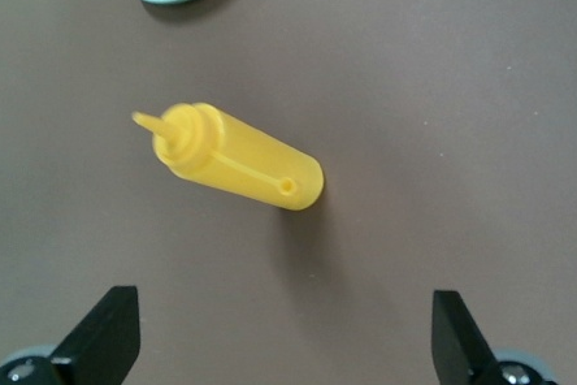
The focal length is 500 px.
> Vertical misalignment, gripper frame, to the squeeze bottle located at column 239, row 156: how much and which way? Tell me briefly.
Moving 0.018 m up aligns it.
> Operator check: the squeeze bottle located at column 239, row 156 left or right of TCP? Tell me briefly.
I'm going with left.
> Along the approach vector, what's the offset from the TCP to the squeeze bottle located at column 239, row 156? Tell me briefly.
The squeeze bottle located at column 239, row 156 is 0.152 m ahead.
